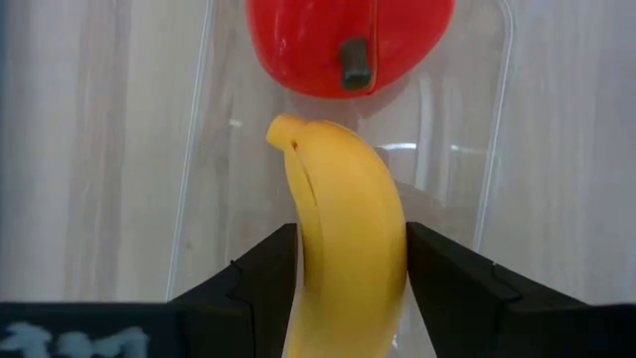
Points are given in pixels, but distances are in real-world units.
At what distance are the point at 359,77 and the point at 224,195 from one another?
7.7 centimetres

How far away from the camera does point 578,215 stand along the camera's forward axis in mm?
119

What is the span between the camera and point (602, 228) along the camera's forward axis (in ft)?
0.389

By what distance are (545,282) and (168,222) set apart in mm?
149

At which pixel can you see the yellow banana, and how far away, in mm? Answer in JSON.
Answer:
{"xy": [347, 189], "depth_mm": 93}

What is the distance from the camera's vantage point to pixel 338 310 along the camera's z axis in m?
0.092

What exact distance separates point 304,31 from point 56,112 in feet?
0.405

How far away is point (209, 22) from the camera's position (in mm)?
130

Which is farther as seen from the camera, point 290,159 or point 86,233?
point 86,233

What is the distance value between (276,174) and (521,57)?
10.4cm

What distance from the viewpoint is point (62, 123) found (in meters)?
0.135

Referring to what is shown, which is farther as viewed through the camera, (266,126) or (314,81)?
(266,126)

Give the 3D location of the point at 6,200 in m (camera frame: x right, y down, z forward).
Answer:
(-0.135, 0.008, 0.137)

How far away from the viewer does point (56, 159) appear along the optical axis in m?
0.136

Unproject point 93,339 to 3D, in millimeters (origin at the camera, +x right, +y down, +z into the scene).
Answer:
(-25, 18, 36)

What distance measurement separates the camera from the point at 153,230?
133mm

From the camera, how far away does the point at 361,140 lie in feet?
0.333

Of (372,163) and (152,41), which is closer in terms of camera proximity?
(372,163)
